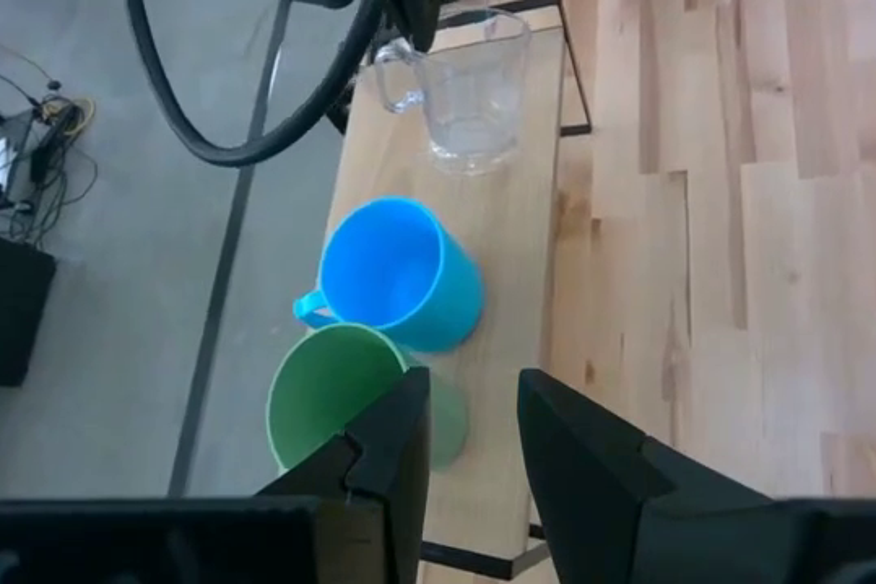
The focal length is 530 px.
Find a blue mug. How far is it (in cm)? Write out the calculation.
Position in the image: (397, 292)
Edge pixels: (322, 251), (484, 294)
Size in pixels = √((484 − 322)² + (294 − 251)²) = 168 px
Real size ≈ 12.2 cm
Depth = focal length × real size / size in pixels = 530 × 12.2 / 168 = 38.5 cm
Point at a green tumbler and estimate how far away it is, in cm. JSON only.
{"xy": [337, 391], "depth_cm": 32.1}
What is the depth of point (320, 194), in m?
1.885
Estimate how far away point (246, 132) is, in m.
2.145
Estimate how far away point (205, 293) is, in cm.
196.2
